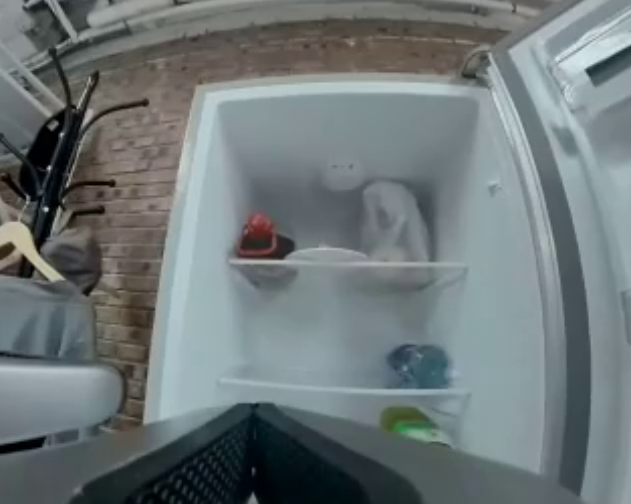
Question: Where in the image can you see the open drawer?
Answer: I don't see the open drawer anywhere in the frame.

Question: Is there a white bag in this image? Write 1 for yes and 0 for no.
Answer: 1

